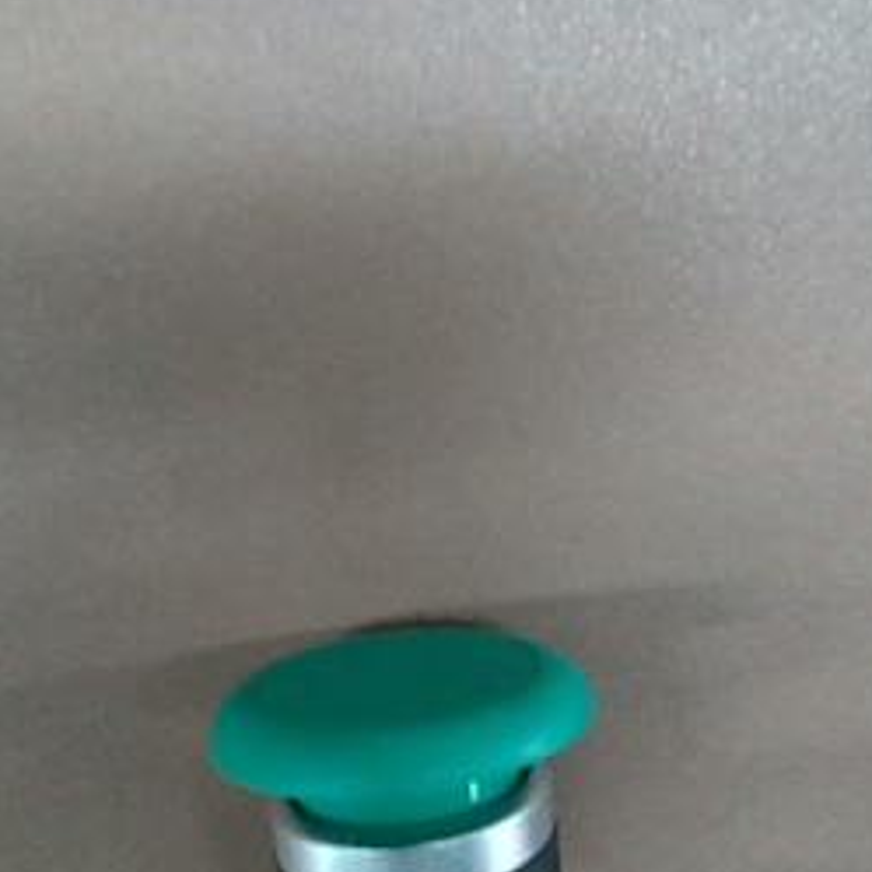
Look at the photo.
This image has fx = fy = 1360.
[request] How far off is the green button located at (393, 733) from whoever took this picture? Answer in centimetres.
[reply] Approximately 13.1 centimetres.
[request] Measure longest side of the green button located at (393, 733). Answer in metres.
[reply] Approximately 0.038 metres.
